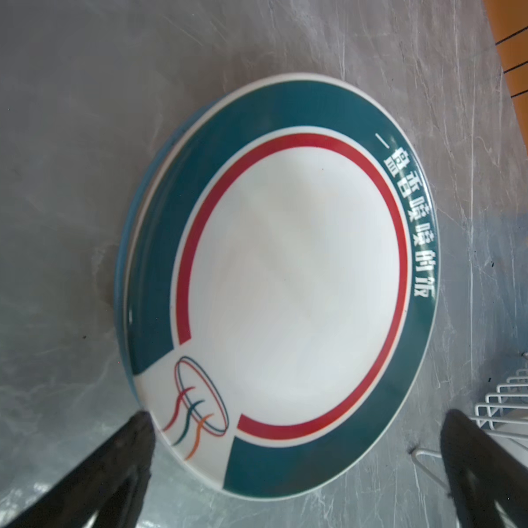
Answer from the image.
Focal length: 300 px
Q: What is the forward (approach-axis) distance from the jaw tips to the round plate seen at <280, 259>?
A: About 8.4 cm along the axis.
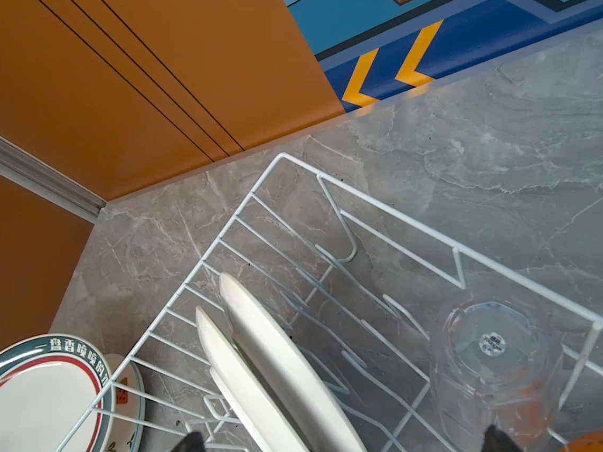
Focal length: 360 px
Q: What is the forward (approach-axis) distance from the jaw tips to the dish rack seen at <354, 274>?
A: About 27.4 cm along the axis.
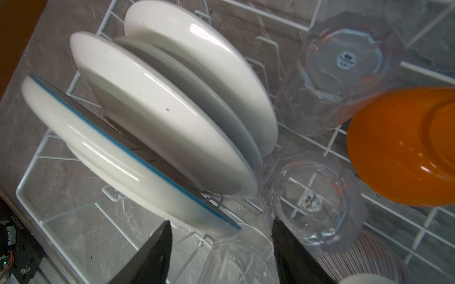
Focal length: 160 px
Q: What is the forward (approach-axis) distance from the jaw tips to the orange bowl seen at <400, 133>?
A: About 7.1 cm along the axis.
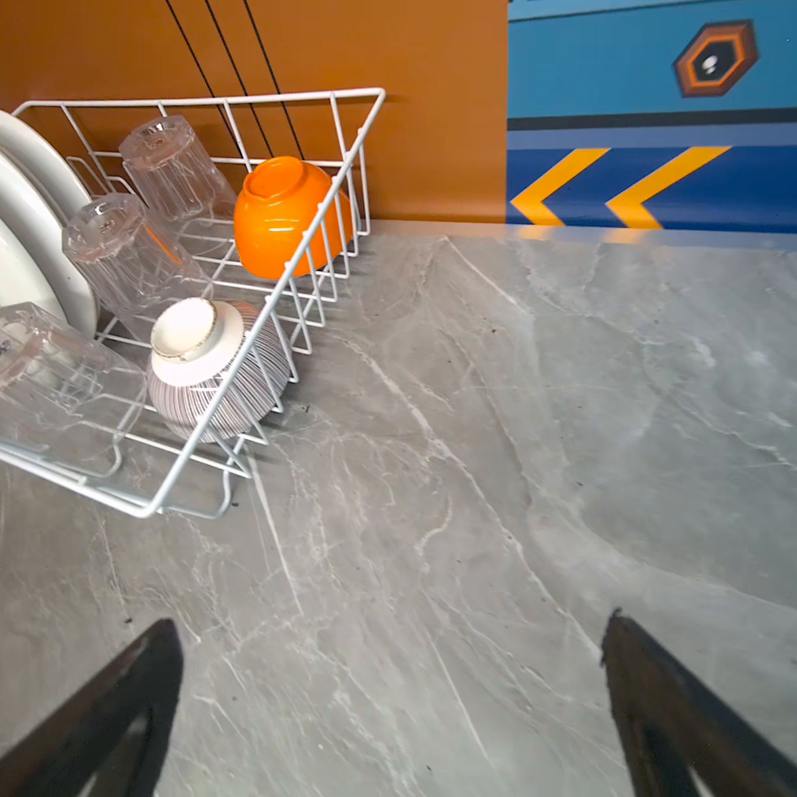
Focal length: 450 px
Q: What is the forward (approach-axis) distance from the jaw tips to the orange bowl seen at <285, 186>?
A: About 34.8 cm along the axis.
